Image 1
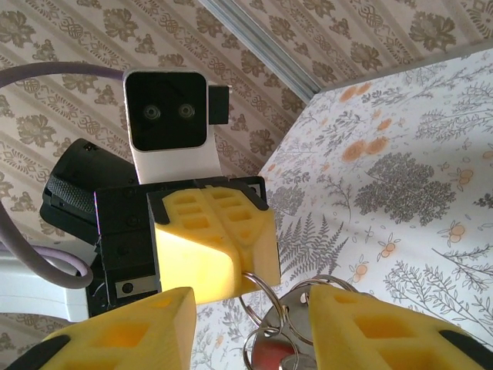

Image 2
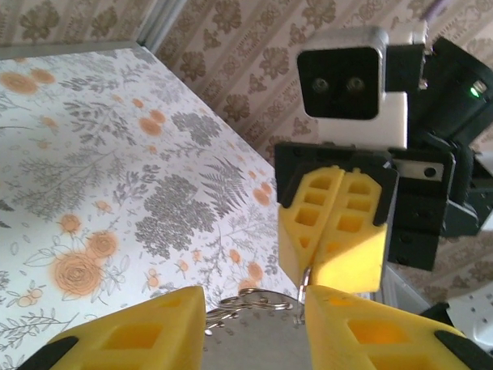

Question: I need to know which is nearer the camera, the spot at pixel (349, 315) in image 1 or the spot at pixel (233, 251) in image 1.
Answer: The spot at pixel (349, 315) in image 1.

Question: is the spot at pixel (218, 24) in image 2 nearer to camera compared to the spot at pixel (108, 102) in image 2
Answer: No.

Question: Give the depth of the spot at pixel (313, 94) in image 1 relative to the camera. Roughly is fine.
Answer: 77 cm.

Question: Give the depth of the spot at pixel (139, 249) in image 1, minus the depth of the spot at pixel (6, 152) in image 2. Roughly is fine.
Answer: -17 cm.

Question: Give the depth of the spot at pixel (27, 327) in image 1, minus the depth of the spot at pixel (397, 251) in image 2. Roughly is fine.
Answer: 47 cm.

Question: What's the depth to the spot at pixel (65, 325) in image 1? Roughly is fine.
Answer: 68 cm.

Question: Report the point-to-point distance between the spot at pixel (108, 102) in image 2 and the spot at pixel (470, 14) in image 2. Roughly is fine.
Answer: 65 cm.

